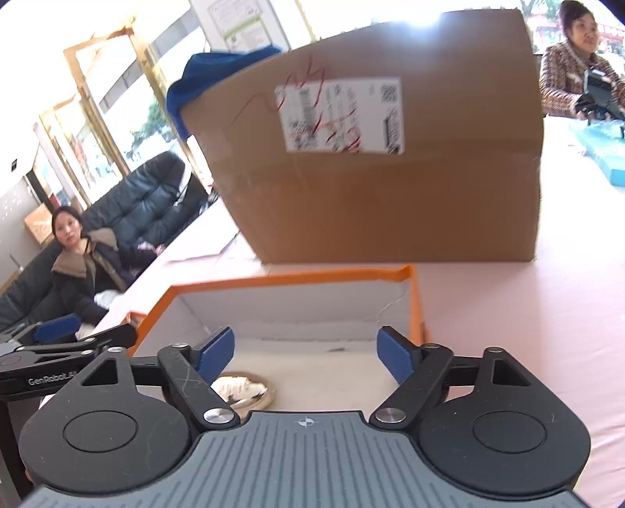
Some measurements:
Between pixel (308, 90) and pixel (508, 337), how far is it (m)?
0.315 m.
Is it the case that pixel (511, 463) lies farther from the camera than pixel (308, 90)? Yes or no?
No.
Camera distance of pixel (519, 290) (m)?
0.260 m.
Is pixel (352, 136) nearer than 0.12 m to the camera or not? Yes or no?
No.
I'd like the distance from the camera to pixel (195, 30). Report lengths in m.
2.159 m.
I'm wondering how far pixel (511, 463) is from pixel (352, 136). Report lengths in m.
0.288 m.
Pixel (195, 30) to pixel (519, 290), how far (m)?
3.385 m.
